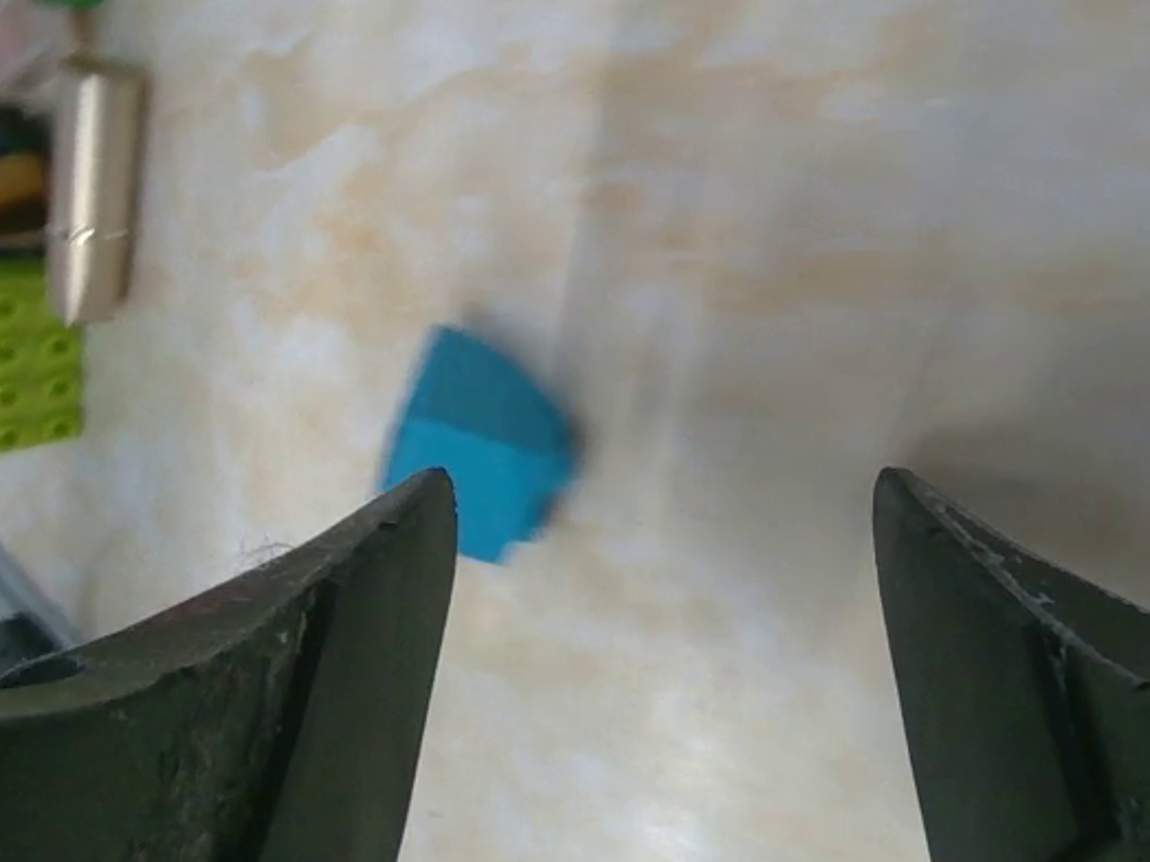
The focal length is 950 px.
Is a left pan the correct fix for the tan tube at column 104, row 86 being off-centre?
yes
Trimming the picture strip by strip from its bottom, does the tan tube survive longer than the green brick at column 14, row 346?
yes
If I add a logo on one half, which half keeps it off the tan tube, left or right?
right
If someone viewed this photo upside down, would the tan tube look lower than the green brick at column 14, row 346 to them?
yes
